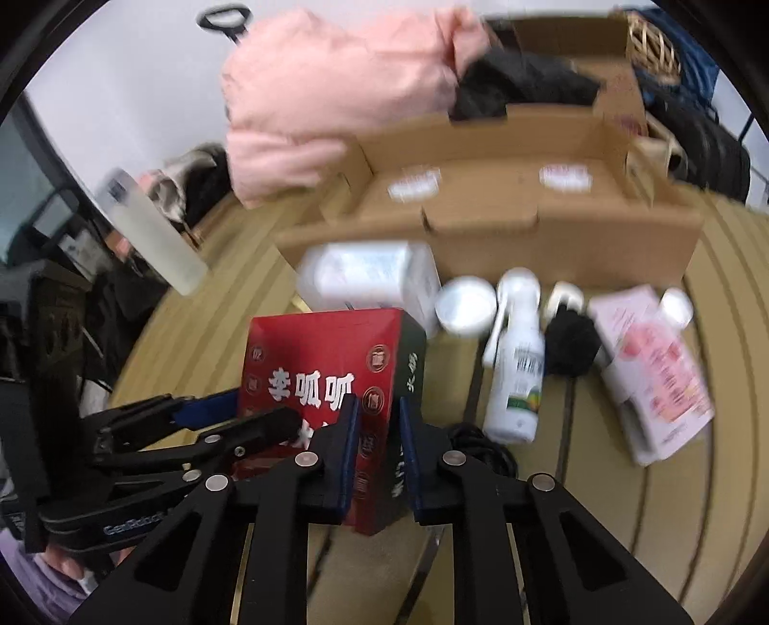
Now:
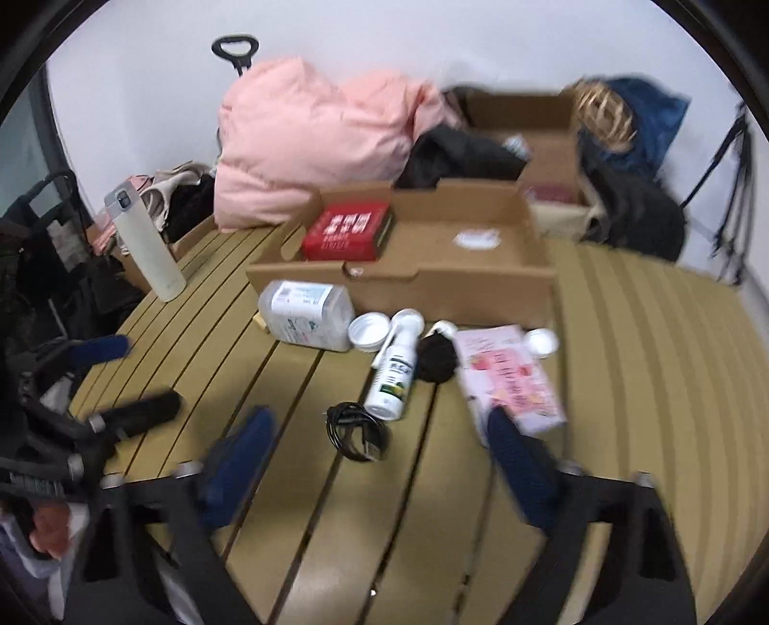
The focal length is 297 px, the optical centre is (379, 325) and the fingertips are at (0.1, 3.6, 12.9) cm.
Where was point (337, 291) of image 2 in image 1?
[418, 255]
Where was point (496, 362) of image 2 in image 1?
[646, 343]
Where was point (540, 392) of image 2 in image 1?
[692, 381]
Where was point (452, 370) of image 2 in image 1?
[592, 360]
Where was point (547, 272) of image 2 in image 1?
[692, 215]
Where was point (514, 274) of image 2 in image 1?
[655, 220]
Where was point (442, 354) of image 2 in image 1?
[588, 343]
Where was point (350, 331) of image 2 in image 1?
[438, 308]
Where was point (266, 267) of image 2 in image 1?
[305, 233]
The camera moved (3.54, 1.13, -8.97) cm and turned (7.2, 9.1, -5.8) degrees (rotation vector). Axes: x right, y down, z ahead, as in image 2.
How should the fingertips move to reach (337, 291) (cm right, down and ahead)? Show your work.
Match in image 1: (418, 255)
Lens distortion: small
Without the rotation = (418, 255) rotated by (-7.2, -9.1, 5.8) degrees = (375, 296)
Disparity in x = 375 − 337 = 38 px
Pixels from centre = 375 − 379 = -4 px
Depth = (focal length × move right − pixels from centre × move ahead) / disparity = (297 × 3.54 − (-4) × (-8.97)) / 38 = (1051.38 − 35.88) / 38 = 1015.5 / 38 = 26.7 cm
Right of the camera = (x − centre x) × depth / focal length = (337 − 379) × 26.7 / 297 = -3.8 cm
Down from the camera = (y − centre y) × depth / focal length = (291 − 325) × 26.7 / 297 = -3.1 cm
Offset = (right, down, depth) − fingertips = (-3.8, -3.1, 26.7) − (0.1, 3.6, 12.9) = (-3.9, -6.7, 13.8) cm
Between the fingers? no
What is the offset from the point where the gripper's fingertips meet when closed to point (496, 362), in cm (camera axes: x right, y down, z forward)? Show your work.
Match in image 1: (646, 343)
Lens distortion: too large to triangulate
Depth by eye ≈ 22.7 cm
Right of the camera ≈ 9.6 cm
Down from the camera ≈ 3.0 cm
Offset = (right, down, depth) − fingertips = (9.6, 3.0, 22.7) − (0.1, 3.6, 12.9) = (9.5, -0.6, 9.8) cm
Between the fingers? no
